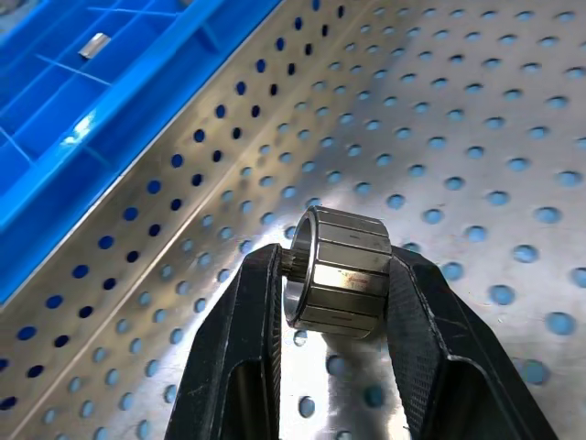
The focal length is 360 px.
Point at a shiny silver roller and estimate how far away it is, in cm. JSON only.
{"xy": [336, 260], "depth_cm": 9.2}
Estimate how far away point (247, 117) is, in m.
0.179
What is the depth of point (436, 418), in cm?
6.5
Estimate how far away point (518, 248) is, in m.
0.119
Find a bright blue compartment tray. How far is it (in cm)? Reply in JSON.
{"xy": [139, 78], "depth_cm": 13.8}
